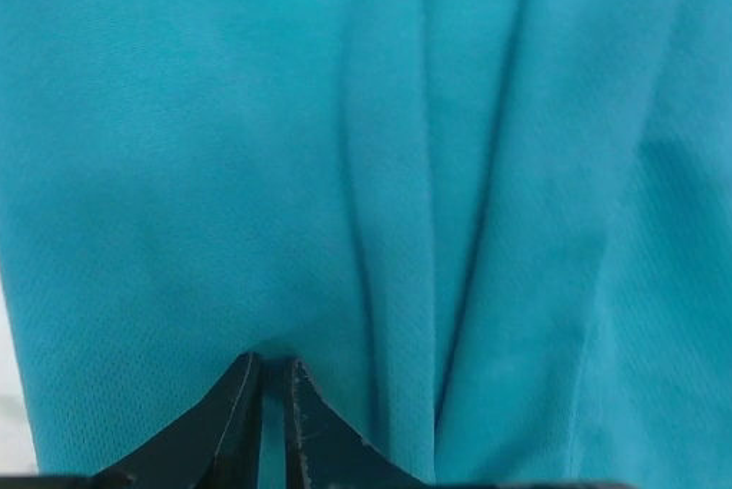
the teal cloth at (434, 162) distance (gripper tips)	0.067 meters
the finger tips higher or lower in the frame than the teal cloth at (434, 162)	lower
